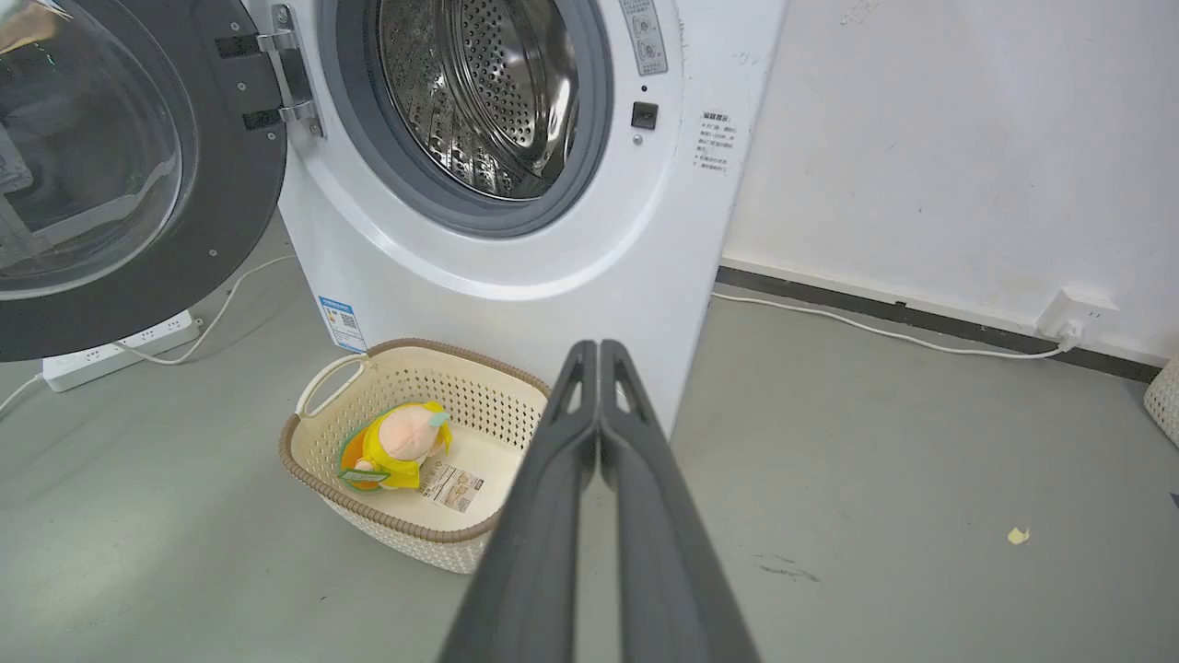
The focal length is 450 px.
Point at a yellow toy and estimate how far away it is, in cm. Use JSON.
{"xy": [407, 436], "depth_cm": 54.4}
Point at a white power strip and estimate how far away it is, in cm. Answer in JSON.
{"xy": [79, 366], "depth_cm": 75.9}
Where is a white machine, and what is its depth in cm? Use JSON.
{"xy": [518, 132], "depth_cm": 85.6}
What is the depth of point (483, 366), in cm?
62.9
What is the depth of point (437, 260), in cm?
61.1
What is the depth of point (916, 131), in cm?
76.8
